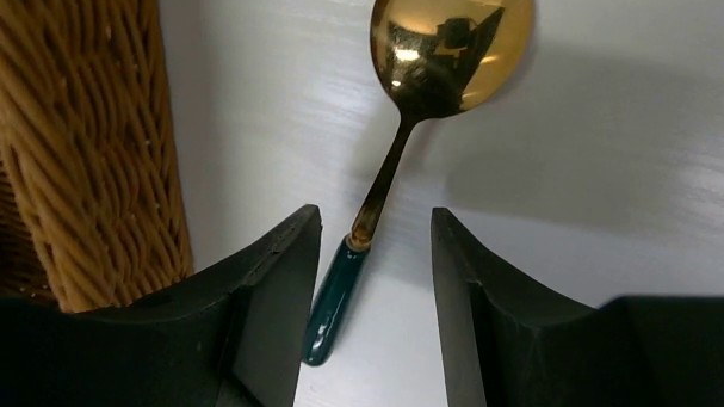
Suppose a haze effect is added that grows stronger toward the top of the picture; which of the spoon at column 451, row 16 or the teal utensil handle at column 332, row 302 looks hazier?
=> the spoon
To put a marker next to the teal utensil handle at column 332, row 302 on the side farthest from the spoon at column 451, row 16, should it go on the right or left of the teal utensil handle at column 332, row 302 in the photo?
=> left
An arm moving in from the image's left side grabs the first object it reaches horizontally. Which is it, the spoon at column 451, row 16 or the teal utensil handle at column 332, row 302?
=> the teal utensil handle
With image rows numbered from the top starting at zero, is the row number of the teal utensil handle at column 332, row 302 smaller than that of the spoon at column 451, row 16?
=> no
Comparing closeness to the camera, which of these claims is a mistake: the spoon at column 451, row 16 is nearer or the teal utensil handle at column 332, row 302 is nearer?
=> the teal utensil handle is nearer
